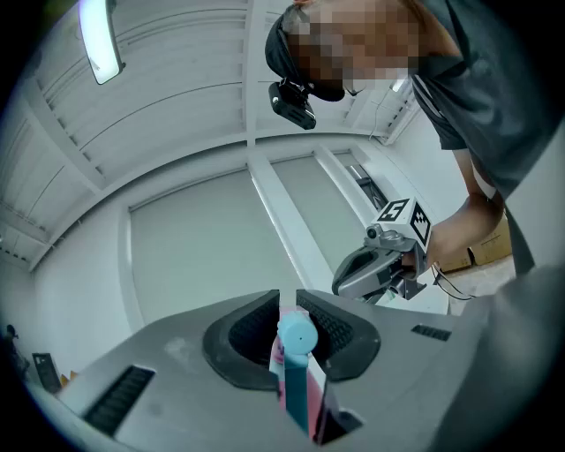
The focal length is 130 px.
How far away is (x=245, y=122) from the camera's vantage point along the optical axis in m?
1.240

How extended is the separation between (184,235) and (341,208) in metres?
1.800

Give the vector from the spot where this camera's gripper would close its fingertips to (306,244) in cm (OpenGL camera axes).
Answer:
(19.4, -10.8, -104.1)

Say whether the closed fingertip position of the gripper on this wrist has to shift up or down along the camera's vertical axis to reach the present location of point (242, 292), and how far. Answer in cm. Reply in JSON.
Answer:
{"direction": "down", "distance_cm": 52.4}

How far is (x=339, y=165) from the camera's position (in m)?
1.649

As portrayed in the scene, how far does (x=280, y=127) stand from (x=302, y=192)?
0.927 m

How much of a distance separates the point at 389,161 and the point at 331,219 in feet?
6.762

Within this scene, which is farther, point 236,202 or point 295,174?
point 295,174

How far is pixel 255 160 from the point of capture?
1.461m

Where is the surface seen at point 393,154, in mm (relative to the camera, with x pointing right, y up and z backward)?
(2529, 1661, -2342)

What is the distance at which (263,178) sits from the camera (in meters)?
1.364

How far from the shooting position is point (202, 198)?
52.75 inches

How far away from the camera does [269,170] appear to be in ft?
4.677

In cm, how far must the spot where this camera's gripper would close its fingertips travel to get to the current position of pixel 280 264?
114.6

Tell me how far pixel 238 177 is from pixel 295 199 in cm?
73.8

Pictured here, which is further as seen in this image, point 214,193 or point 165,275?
point 214,193

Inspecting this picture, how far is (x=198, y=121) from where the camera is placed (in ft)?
3.508

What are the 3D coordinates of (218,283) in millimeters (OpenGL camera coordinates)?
(-568, -507, -1040)

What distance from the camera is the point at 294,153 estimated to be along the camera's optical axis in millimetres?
1792

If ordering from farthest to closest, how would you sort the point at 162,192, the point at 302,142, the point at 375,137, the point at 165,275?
the point at 375,137
the point at 302,142
the point at 162,192
the point at 165,275

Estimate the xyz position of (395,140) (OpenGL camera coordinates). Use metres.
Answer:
(2.821, 2.160, -2.444)

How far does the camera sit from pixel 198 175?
4.491 ft

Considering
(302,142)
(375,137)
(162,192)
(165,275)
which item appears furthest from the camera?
(375,137)

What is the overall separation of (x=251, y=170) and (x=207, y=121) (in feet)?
2.521

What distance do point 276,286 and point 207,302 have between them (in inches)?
24.37

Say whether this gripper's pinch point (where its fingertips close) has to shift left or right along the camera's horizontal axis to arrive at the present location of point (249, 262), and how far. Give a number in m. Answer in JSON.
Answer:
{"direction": "left", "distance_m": 0.321}

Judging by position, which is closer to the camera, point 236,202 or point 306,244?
point 306,244
